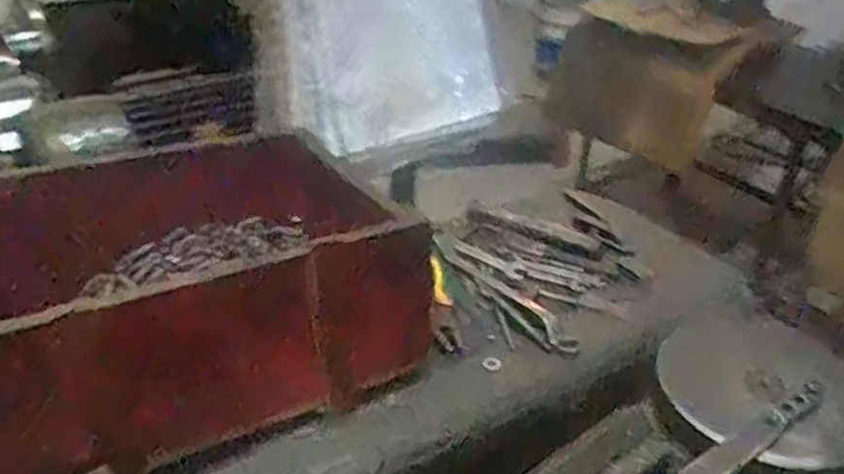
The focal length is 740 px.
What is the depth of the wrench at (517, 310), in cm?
80.4
